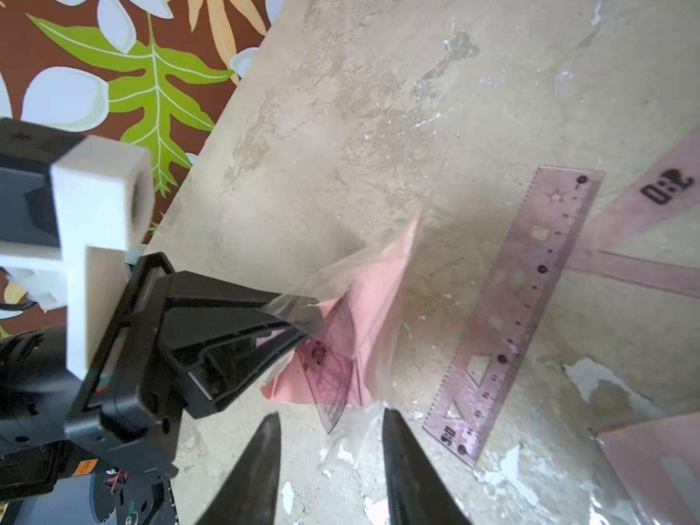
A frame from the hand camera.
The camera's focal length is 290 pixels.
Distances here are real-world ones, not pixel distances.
Tell me the distance between the point at <5, 49> and the point at <222, 320>. Tell me briefly. -> Roughly 479 mm in a straight line.
Check if the point at <5, 49> is closer to camera than the point at <222, 320>. True or false? -> false
Which is closest to the camera between the point at <226, 22> and the point at <502, 504>? Tell me briefly. -> the point at <502, 504>
In this picture, how far from the camera is the point at <499, 117>? Tell me briefly. -> Roughly 205 mm.
Need depth of the point at <386, 397> from the camera. Tell me briefly. -> 193 mm or so.
Depth to the point at <488, 421>, please. Tell me briefly. -> That's 161 mm.
Measure how far the point at <488, 421> and the point at <226, 22> are from each other. Tell me briefly. -> Straight line: 592 mm.
how far between the point at <499, 117> and the point at <502, 504>
Tell me briefly. -> The distance is about 209 mm.
